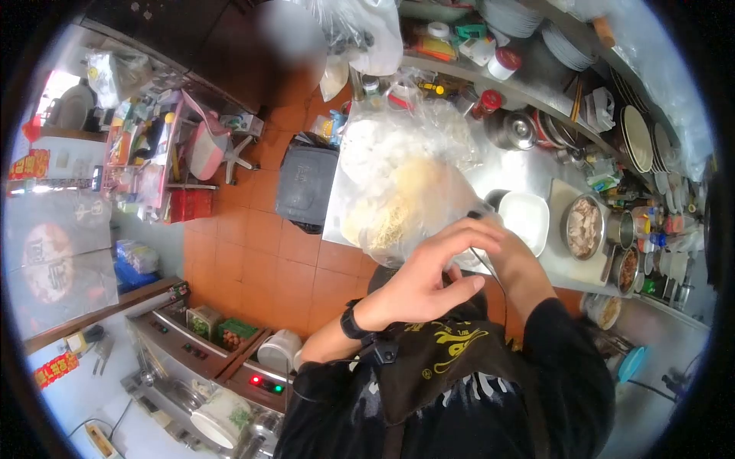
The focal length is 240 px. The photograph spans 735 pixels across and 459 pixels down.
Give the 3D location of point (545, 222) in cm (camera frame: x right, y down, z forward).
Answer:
(59.5, -3.3, 61.3)

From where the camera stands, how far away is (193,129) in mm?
1272

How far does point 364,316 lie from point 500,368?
17.5 centimetres

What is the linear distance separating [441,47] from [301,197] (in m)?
0.851

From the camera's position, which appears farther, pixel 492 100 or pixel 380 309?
pixel 492 100

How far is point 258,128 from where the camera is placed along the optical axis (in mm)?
1458

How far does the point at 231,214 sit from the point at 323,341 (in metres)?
1.695

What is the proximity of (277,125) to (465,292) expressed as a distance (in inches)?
68.98

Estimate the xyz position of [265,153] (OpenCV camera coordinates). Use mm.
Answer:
(-734, -576, 1548)

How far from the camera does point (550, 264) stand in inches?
28.31

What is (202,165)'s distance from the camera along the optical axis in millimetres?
1174

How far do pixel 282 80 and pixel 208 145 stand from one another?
736mm

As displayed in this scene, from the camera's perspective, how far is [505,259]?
15.49 inches

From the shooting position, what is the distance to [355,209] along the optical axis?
668 millimetres

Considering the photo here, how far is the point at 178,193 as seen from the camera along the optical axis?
4.149 ft

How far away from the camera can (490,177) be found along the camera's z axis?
694 mm

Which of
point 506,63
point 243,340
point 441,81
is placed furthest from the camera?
point 243,340

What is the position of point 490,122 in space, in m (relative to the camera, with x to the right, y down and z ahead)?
(0.484, -0.425, 0.746)

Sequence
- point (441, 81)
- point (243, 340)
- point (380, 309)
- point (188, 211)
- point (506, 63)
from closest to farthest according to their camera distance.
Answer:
1. point (380, 309)
2. point (506, 63)
3. point (441, 81)
4. point (188, 211)
5. point (243, 340)

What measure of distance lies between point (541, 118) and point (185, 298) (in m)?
2.896

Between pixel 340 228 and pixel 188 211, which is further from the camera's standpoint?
pixel 188 211

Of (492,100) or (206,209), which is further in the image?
(206,209)

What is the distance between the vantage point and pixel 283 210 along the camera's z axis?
1063 mm
